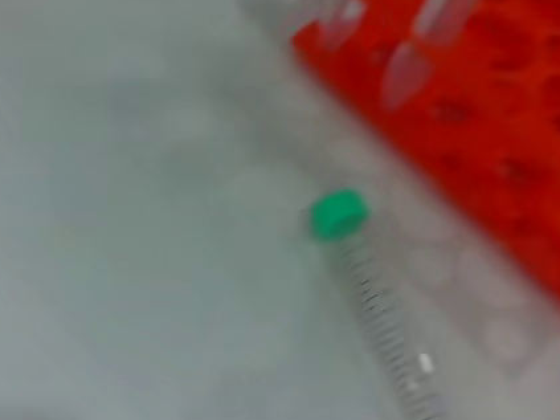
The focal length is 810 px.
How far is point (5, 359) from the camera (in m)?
0.261
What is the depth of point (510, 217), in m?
0.308
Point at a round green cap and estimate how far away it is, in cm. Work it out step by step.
Pixel: (338, 215)
Edge pixels: (311, 228), (363, 202)
Size in pixels = √((363 - 311)² + (228 - 202)²) = 58 px
Real size ≈ 2.1 cm
Depth = focal length · real size / size in pixels = 810 · 2.1 / 58 = 29.3 cm
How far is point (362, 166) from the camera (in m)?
0.321
